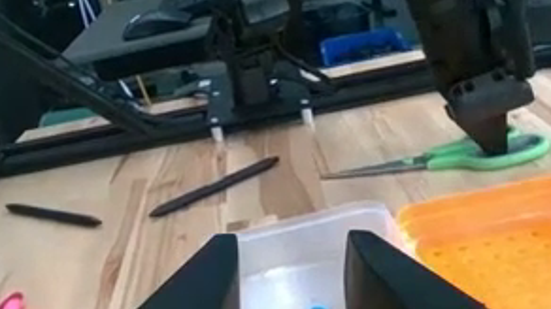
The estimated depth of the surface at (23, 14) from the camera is 353.0 centimetres.
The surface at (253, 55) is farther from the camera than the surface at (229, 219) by 18.1 centimetres.
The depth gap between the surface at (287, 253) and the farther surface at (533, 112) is 19.1 centimetres.
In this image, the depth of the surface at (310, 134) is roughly 68.2 centimetres.
